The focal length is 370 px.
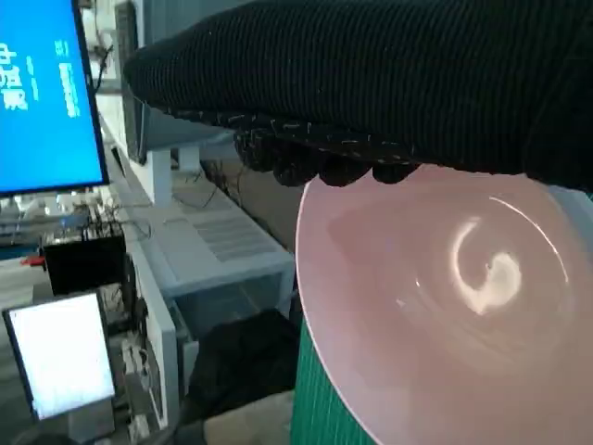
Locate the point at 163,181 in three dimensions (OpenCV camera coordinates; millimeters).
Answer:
(-359, -109, 1012)

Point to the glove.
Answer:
(389, 83)

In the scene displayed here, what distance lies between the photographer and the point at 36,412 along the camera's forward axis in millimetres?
1708

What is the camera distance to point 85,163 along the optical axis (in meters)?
1.017

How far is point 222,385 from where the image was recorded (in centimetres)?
112.1

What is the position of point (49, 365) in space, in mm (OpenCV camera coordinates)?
(-1109, 652, 1671)

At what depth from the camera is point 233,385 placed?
44.14 inches

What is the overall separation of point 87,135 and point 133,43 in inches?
10.97

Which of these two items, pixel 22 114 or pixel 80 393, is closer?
pixel 22 114

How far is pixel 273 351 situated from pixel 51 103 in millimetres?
965

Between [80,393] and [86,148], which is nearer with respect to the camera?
[86,148]

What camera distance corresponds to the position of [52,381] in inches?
66.95

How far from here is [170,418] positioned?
1.414m

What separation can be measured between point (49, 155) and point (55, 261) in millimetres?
969

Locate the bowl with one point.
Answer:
[445, 306]

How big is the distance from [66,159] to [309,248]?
992 millimetres

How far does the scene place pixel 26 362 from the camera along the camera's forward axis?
1616 millimetres

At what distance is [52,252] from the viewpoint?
67.61 inches
